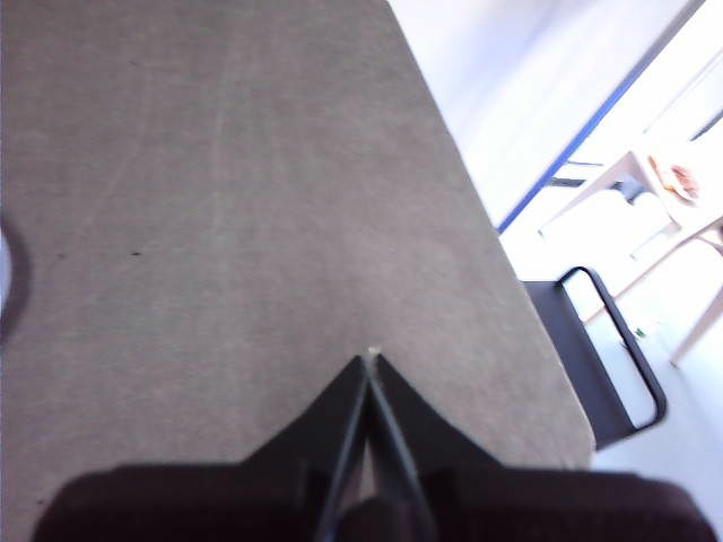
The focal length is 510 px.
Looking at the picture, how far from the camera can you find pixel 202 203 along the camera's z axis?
45.7cm

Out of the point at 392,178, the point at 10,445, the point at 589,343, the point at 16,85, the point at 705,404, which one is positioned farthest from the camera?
the point at 705,404

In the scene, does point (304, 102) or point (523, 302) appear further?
point (304, 102)

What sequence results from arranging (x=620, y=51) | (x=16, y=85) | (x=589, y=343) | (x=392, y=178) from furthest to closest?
1. (x=589, y=343)
2. (x=620, y=51)
3. (x=392, y=178)
4. (x=16, y=85)

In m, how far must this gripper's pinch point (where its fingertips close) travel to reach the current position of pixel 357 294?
0.332

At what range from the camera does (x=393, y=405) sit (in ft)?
0.328

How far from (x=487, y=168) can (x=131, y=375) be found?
3.594 feet

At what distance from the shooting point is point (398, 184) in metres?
0.570

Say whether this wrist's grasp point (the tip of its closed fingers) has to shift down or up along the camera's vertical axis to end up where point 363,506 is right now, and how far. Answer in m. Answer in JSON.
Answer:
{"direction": "down", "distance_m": 0.028}

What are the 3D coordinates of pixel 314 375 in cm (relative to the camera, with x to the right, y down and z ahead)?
(-4.5, 8.5, 40.6)

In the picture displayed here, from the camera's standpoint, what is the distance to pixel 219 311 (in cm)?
40.6

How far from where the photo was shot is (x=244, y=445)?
0.358 metres

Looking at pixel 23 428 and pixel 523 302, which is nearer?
pixel 23 428

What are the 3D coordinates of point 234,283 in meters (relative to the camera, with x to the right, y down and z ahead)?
(-0.113, 0.012, 0.424)

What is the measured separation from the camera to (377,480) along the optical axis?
0.396 feet

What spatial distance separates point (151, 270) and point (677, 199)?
1.441 meters

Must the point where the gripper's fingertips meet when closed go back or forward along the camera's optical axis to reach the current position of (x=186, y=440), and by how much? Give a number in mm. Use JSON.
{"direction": "forward", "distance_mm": 212}

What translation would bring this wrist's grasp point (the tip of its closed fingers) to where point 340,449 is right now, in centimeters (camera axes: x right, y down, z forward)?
(-0.5, 0.4, -5.0)

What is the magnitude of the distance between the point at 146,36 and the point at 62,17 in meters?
0.080

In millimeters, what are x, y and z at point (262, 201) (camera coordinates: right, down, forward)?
(-102, -65, 484)

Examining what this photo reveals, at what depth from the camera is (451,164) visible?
0.626 m

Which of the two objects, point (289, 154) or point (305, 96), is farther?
point (305, 96)

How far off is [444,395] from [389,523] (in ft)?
1.157

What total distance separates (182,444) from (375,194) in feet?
1.025

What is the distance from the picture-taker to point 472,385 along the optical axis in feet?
1.499

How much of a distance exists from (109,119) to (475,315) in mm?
392

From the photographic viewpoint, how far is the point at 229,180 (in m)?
0.483
